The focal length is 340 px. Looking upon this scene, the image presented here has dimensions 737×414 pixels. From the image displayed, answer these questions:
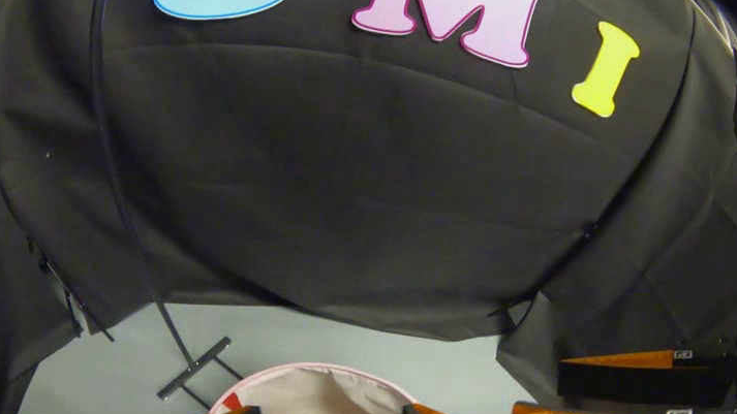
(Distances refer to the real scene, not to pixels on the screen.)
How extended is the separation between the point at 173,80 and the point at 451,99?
522 mm

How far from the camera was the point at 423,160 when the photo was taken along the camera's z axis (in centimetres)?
65.1

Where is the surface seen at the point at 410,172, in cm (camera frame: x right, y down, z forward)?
(8.7, -8.0, 66.6)

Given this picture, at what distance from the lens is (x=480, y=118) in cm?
59.7

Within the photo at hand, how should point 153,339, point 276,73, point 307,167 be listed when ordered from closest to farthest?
point 276,73 < point 307,167 < point 153,339

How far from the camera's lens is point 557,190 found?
27.43 inches

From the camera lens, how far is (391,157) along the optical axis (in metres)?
0.646

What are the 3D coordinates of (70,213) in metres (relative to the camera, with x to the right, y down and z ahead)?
(-0.764, -0.023, 0.600)

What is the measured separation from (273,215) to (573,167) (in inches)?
27.54

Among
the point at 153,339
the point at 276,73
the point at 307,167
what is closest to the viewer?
the point at 276,73

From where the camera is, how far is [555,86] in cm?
54.8

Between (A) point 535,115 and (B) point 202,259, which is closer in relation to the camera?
(A) point 535,115

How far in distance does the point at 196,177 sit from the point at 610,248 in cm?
111.3

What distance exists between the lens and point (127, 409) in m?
0.576

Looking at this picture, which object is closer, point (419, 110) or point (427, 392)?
point (419, 110)

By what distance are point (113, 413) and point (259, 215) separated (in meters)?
0.808

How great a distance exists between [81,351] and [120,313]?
0.220 meters

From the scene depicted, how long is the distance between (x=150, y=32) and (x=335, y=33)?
351 millimetres

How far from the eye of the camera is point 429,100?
583 millimetres

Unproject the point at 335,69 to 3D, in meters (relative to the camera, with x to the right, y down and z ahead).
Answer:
(-0.051, -0.280, 0.540)

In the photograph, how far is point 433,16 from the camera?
48.4 cm

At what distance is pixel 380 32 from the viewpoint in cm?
50.0
